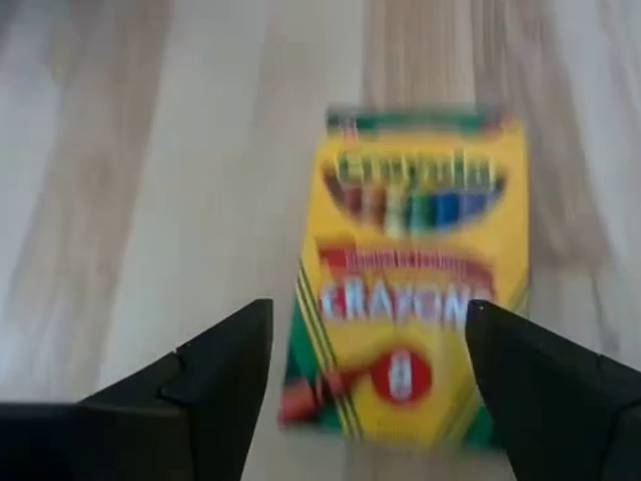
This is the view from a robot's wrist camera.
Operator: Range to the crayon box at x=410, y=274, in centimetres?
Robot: Its depth is about 11.6 centimetres.
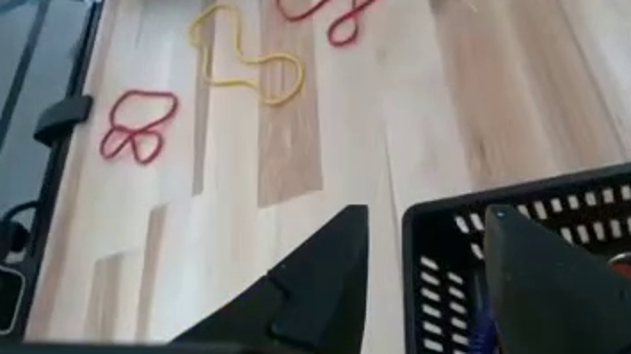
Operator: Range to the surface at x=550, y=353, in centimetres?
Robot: Its depth is about 7.5 centimetres.
